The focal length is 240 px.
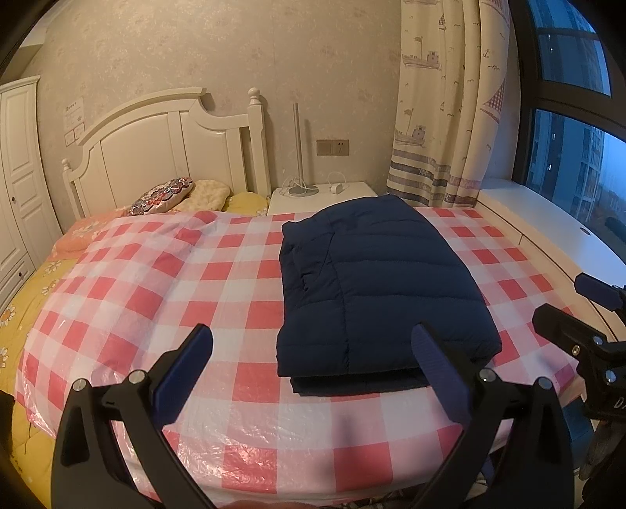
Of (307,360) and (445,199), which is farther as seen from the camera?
(445,199)

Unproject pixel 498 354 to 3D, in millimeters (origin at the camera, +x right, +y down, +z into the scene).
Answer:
(265, 139, 245)

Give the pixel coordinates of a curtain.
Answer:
(446, 117)

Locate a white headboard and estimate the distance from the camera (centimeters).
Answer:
[156, 152], 105.3 centimeters

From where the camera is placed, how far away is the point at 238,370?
0.878 ft

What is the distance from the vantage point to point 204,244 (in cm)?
52.1

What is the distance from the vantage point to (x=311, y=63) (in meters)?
0.914

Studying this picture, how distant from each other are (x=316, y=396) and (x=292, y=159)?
1185 mm

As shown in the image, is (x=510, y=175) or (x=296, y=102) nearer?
(x=510, y=175)

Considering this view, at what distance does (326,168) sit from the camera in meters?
1.249

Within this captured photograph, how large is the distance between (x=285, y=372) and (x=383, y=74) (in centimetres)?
134.8

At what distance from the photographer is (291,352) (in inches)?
8.02

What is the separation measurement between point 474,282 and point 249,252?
0.413m

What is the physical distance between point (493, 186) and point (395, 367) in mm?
830

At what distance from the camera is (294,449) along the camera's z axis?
0.186 meters

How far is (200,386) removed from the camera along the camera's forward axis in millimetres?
244

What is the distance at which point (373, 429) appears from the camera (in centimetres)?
20.0

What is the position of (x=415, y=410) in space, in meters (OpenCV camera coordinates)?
(0.116, 0.171, 0.211)

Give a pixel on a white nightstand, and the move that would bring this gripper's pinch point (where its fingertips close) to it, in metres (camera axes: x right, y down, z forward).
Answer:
(324, 194), offset (0.065, -0.342, 1.027)

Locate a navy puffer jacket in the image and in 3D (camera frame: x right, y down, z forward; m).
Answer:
(375,282), at (0.066, 0.026, 0.243)

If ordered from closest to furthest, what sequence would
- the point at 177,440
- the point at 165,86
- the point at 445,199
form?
1. the point at 177,440
2. the point at 445,199
3. the point at 165,86

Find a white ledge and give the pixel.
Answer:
[547, 223]
